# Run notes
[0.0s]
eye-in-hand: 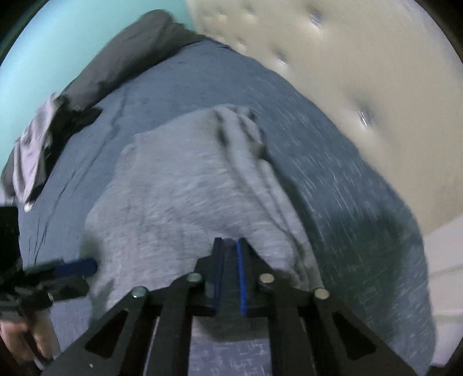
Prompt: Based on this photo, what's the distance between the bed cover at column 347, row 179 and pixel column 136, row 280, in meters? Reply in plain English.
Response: Measured in 3D, the distance from the bed cover at column 347, row 179 to pixel column 136, row 280 is 0.199 m.

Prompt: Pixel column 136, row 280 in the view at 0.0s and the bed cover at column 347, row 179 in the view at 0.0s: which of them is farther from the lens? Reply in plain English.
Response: When pixel column 136, row 280 in the view at 0.0s and the bed cover at column 347, row 179 in the view at 0.0s are compared by camera distance, the farther is the bed cover at column 347, row 179 in the view at 0.0s.

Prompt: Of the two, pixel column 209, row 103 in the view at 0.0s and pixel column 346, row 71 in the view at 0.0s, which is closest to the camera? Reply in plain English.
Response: Between pixel column 209, row 103 in the view at 0.0s and pixel column 346, row 71 in the view at 0.0s, the one more in the foreground is pixel column 346, row 71 in the view at 0.0s.

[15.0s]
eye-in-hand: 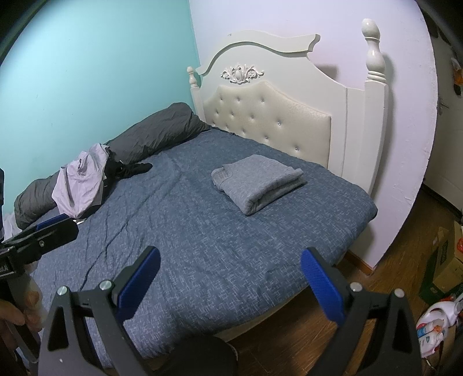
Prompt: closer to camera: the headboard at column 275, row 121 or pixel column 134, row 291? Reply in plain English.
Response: Looking at the headboard at column 275, row 121 and pixel column 134, row 291, what sits nearer the lens is pixel column 134, row 291.

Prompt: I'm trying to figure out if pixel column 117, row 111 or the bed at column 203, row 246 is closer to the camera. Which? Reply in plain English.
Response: From the camera's viewpoint, the closer of pixel column 117, row 111 and the bed at column 203, row 246 is the bed at column 203, row 246.

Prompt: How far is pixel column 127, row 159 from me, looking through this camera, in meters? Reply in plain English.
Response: The estimated depth of pixel column 127, row 159 from the camera is 1.000 m.

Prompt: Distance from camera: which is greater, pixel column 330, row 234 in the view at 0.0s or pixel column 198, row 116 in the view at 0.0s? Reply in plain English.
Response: Between pixel column 330, row 234 in the view at 0.0s and pixel column 198, row 116 in the view at 0.0s, the one lying at greater depth is pixel column 198, row 116 in the view at 0.0s.

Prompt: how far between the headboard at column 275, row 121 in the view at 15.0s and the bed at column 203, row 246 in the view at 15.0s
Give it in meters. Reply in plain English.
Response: Between the headboard at column 275, row 121 in the view at 15.0s and the bed at column 203, row 246 in the view at 15.0s, the distance is 0.590 m.

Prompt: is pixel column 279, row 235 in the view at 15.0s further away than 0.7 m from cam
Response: no

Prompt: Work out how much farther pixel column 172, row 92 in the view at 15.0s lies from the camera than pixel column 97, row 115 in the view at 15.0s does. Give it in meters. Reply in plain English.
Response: The range offset of pixel column 172, row 92 in the view at 15.0s beyond pixel column 97, row 115 in the view at 15.0s is 0.252 m.

